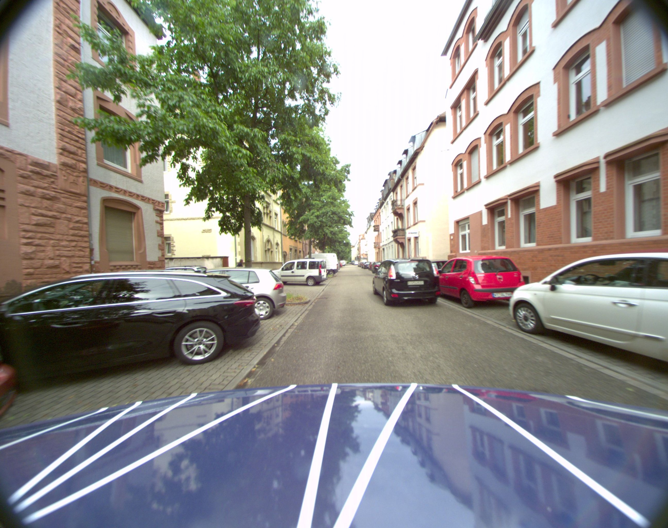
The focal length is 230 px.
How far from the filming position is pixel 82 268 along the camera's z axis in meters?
7.07

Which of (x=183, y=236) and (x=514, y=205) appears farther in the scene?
(x=183, y=236)

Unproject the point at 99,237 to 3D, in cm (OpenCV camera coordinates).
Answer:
(-788, -96, 784)

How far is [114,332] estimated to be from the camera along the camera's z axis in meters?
3.09

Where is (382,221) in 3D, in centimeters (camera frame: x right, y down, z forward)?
(880, -833, 4359)

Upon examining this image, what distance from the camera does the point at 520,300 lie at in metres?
4.63

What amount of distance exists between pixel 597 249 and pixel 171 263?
2023 cm

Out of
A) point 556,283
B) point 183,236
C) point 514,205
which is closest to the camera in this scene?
point 556,283

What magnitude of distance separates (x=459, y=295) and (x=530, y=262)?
3733mm

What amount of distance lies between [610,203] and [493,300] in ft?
12.4

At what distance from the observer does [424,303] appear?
672 cm

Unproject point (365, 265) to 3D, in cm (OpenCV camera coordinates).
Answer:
(599, -15, 4596)

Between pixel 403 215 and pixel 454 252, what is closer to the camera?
pixel 454 252

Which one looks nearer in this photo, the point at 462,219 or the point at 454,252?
the point at 462,219

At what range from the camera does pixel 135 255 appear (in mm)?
9195

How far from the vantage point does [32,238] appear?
5.97 metres

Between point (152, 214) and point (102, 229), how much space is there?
213 cm

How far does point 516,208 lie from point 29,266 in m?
15.5

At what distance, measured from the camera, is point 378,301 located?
380 inches

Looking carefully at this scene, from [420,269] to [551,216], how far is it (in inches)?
174

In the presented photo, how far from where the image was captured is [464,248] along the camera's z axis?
47.8ft

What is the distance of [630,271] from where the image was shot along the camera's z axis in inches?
119

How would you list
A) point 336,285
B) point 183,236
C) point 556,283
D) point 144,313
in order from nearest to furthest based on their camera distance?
point 144,313
point 556,283
point 336,285
point 183,236
